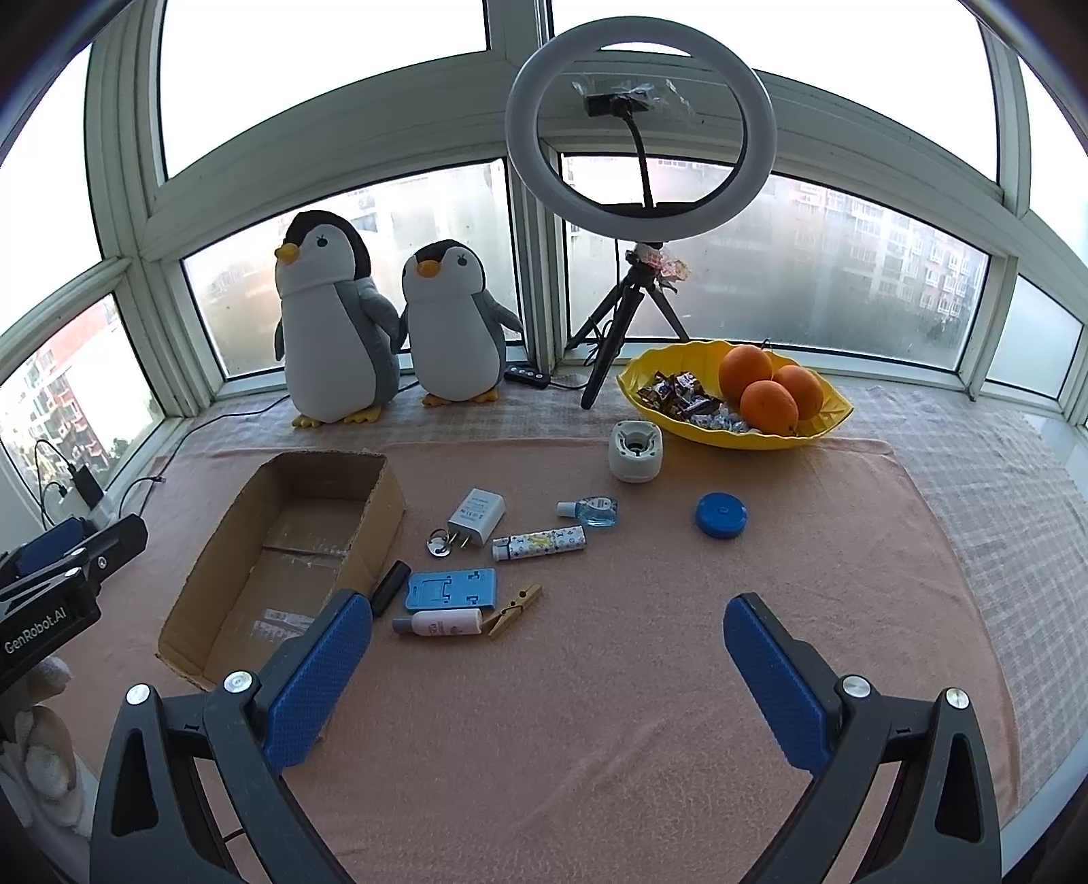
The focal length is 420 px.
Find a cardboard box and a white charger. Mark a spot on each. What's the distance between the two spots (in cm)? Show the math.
Cardboard box: at (311, 526), depth ≈ 39.6 cm
White charger: at (474, 520), depth ≈ 37.1 cm
Offset across the image ≈ 18.5 cm
Depth offset = 39.6 - 37.1 = 2.5 cm
Distance = √(offset across the image² + depth offset²) = √(18.5² + 2.5²) = 18.7 cm
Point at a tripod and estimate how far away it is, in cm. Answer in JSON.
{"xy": [640, 281], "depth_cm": 45.3}
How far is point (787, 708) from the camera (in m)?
0.068
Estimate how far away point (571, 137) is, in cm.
37.1
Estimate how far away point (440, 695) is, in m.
0.274
